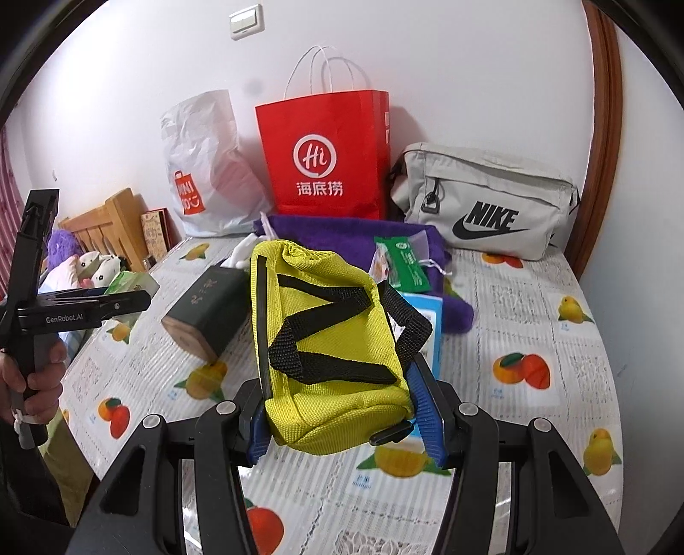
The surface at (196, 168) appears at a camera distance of 41.3 cm.
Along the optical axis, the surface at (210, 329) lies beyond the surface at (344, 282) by 14.8 cm.
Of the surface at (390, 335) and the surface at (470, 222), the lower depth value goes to the surface at (390, 335).
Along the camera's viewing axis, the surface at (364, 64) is 38.5 cm out.
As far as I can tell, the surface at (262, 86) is 45.1 cm from the camera.
